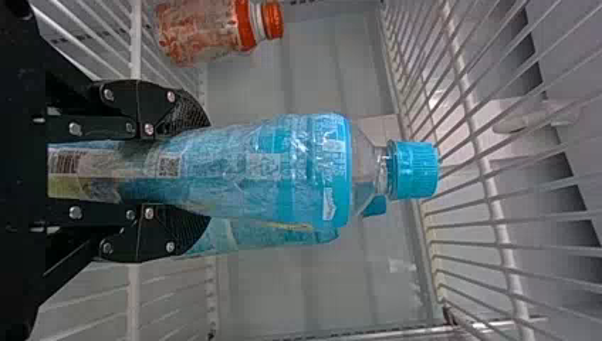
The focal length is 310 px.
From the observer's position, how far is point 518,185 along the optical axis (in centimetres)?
41.0

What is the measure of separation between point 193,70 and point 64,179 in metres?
0.316

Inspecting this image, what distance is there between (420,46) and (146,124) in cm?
32.0

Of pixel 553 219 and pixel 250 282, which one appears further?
pixel 250 282

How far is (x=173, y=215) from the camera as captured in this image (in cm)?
14.9

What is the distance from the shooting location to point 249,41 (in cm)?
32.1

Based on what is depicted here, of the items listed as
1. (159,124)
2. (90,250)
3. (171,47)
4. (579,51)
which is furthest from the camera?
(579,51)

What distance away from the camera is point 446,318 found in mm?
352

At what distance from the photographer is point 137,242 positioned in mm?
130

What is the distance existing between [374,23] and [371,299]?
0.399 meters

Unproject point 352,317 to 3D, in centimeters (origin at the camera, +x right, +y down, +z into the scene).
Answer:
(6.0, 18.9, 39.1)

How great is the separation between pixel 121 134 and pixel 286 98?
1.119 feet

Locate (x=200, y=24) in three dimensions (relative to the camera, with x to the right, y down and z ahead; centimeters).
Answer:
(-10.5, -14.4, 30.7)

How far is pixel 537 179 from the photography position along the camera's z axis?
0.409 meters

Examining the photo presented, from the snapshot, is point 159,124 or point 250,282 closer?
point 159,124

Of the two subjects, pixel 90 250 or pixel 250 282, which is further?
pixel 250 282

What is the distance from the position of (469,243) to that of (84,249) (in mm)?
286

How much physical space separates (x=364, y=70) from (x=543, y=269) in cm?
35.6

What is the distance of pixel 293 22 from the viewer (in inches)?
18.96

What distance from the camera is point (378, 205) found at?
0.872 feet

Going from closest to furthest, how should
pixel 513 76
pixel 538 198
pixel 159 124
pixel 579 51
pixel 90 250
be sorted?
pixel 90 250 → pixel 159 124 → pixel 513 76 → pixel 579 51 → pixel 538 198

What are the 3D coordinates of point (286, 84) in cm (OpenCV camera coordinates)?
(-3.0, -12.7, 46.2)

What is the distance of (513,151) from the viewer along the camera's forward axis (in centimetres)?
40.8
